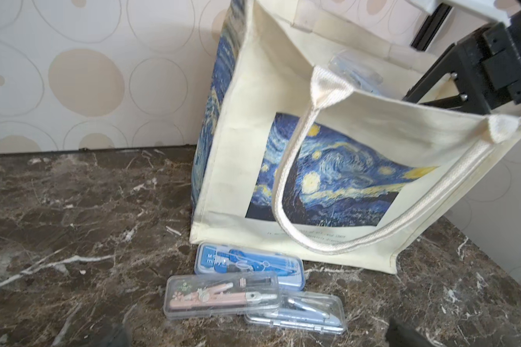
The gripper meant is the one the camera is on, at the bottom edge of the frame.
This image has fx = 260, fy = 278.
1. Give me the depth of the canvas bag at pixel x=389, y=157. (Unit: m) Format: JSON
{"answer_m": 0.293}
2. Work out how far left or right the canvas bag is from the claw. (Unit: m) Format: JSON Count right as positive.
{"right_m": 0.150}
